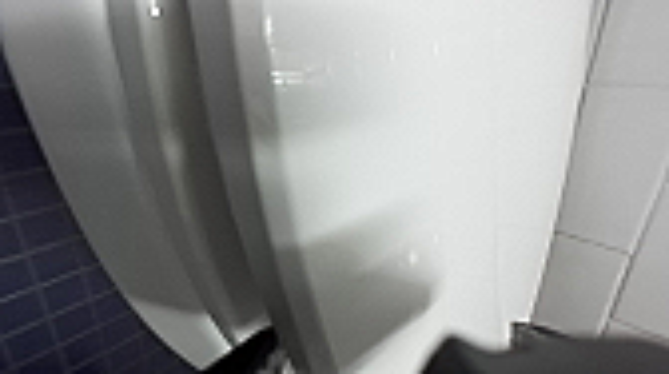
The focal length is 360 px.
Taking depth into account, the spot at (33, 356) and the spot at (69, 336) are 4.3 centimetres apart.
The spot at (93, 340) and the spot at (45, 316) are 8.4 centimetres apart.
Relative to the camera, the spot at (93, 340) sits at a depth of 54.1 centimetres.
The spot at (69, 352) and the spot at (17, 308) are 10.5 centimetres apart.
The distance from the camera to the spot at (33, 356) is 48.4 centimetres.
From where the picture was taken, the spot at (69, 336) is about 51.4 centimetres away.
